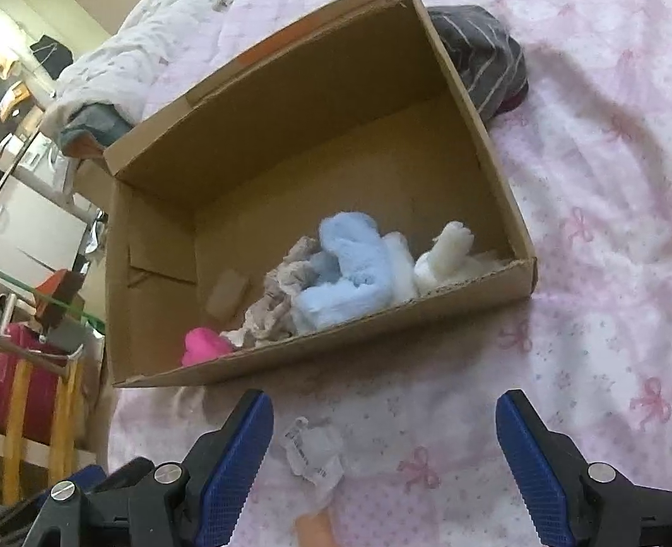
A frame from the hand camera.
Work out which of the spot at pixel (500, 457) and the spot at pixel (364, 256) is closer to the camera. the spot at pixel (500, 457)
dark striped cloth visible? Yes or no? yes
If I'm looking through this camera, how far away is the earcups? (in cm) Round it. not in the image
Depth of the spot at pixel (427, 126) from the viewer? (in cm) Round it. 28cm
